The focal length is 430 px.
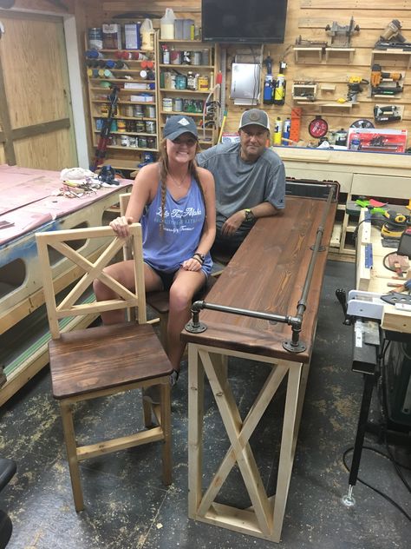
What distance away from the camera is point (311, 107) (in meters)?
4.17

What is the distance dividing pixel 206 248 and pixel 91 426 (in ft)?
3.40

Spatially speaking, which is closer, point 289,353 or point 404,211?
point 289,353

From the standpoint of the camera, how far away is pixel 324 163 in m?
3.68

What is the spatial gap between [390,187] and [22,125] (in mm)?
3401

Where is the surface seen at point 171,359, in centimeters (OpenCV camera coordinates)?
(-16, 40, 204)

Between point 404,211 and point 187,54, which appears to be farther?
point 187,54

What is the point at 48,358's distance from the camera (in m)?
2.37

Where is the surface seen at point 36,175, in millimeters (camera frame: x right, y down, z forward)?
(-1191, -695, 3027)

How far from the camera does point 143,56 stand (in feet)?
14.4

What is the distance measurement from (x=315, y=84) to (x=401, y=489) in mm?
3486

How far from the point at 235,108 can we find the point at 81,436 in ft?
11.6

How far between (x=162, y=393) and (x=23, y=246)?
1007 mm

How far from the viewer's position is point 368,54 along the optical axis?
3.89 meters

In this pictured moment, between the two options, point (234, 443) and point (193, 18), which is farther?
point (193, 18)

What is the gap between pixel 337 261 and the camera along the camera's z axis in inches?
154

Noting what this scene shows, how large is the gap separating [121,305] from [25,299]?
1.97 ft

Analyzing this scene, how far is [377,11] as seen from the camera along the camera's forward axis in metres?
3.76

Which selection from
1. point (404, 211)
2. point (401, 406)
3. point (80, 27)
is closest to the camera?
point (401, 406)

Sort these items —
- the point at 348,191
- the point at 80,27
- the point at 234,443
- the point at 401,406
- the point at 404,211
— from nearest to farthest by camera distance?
the point at 234,443 → the point at 401,406 → the point at 404,211 → the point at 348,191 → the point at 80,27

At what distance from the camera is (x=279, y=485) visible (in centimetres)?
146

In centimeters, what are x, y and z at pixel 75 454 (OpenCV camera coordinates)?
(-48, 66, 157)

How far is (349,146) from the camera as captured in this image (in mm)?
3908
